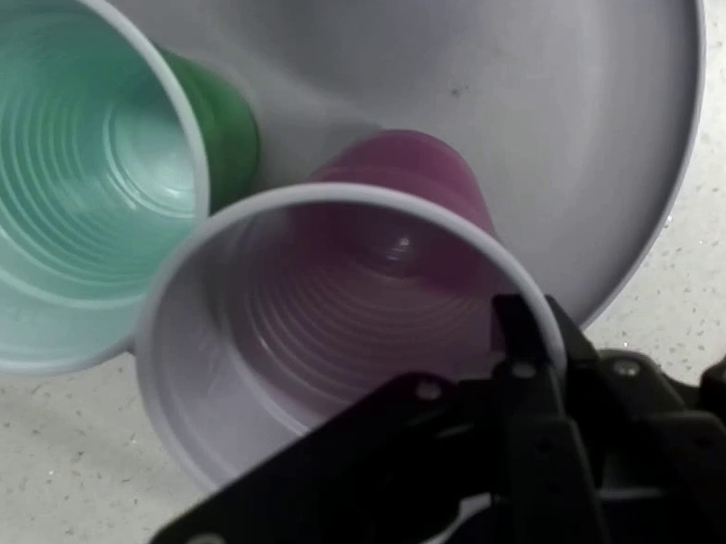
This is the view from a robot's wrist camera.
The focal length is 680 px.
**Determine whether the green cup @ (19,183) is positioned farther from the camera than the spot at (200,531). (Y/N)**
Y

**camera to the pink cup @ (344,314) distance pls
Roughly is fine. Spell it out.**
two hundred twenty-six millimetres

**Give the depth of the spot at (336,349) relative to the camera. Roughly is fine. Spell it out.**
two hundred fourteen millimetres

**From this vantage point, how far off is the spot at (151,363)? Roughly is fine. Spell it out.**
one hundred fifty-four millimetres

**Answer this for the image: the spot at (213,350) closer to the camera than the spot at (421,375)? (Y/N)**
N

